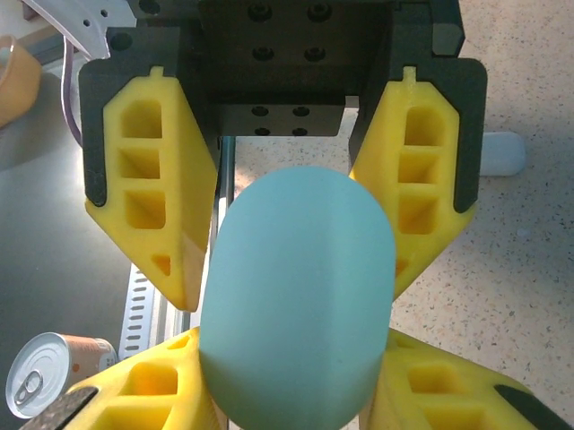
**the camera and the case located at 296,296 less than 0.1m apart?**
yes

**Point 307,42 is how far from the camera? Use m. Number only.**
0.106

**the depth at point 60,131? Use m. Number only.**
0.600

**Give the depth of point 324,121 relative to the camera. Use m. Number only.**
0.141

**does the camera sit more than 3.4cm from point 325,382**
yes

